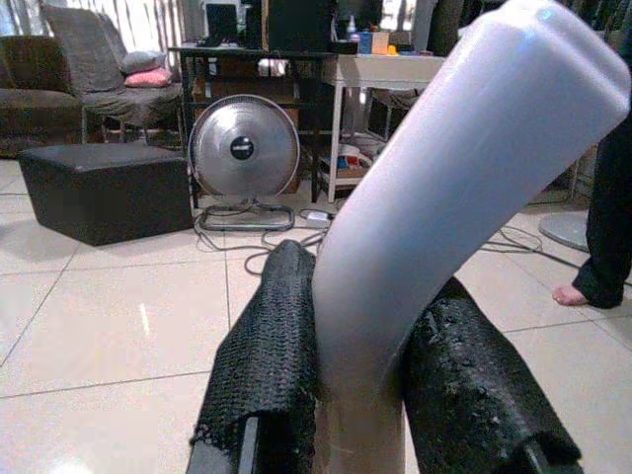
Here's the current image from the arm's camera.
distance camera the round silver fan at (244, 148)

Roughly 1430 millimeters.

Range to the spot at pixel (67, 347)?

Roughly 939 millimeters.

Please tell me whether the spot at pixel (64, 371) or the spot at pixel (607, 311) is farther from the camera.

The spot at pixel (607, 311).

